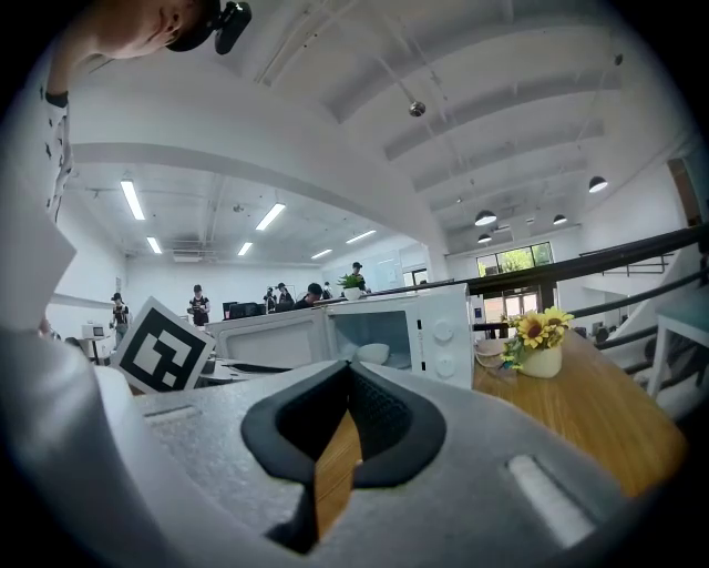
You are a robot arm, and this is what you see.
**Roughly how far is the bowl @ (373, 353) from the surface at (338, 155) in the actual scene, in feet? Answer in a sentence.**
The bowl @ (373, 353) and the surface at (338, 155) sit about 7.9 feet from each other.

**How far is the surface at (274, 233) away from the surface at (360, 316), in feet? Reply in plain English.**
Straight-line distance, the surface at (274, 233) to the surface at (360, 316): 15.7 feet.

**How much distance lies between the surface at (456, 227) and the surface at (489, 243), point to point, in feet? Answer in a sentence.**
In the real scene, the surface at (456, 227) and the surface at (489, 243) are separated by 4.0 feet, point to point.

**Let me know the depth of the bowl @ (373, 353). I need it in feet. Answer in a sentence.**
As far as I can tell, the bowl @ (373, 353) is 1.6 feet from the camera.

